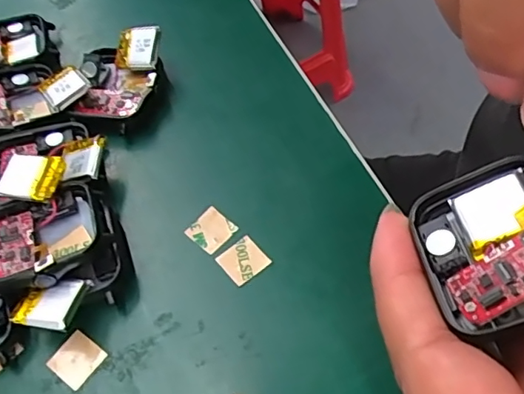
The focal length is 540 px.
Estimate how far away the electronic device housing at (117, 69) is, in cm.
24.4
